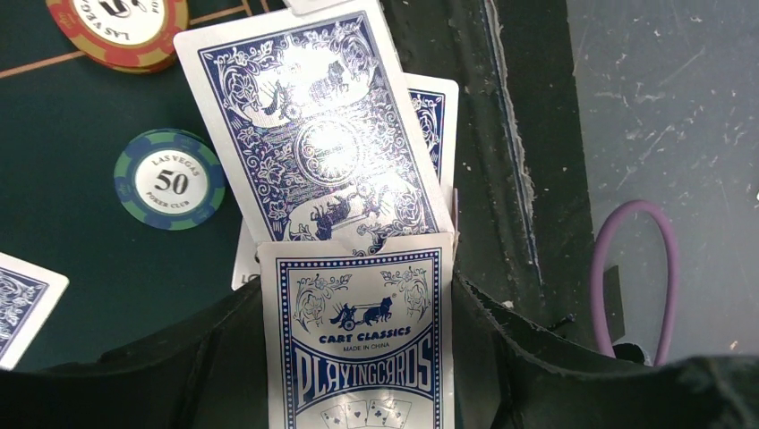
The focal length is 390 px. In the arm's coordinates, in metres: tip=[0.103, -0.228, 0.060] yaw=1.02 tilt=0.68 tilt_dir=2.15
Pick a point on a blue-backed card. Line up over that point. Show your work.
Blue-backed card: pixel (296, 80)
Going straight down, the gripper lands at: (336, 243)
Gap right in the image: about -0.023 m
Gap up in the image: about 0.072 m
Image right, in the arm's axes = (cos(yaw), sin(yaw)) = (cos(1.02), sin(1.02)) = (0.523, 0.852)
Image up, in the arm's axes = (-sin(yaw), cos(yaw)) = (-0.852, 0.523)
Move = gap right * image right + gap up * image up = -0.023 * (0.523, 0.852) + 0.072 * (-0.852, 0.523) = (-0.073, 0.018) m
New position = tip + move = (0.103, -0.228) + (-0.073, 0.018) = (0.030, -0.210) m
Distance to move = sqrt((-0.073)^2 + 0.018^2) = 0.075 m
Lined up already (within 0.02 m)? 0.075 >= 0.02, so no
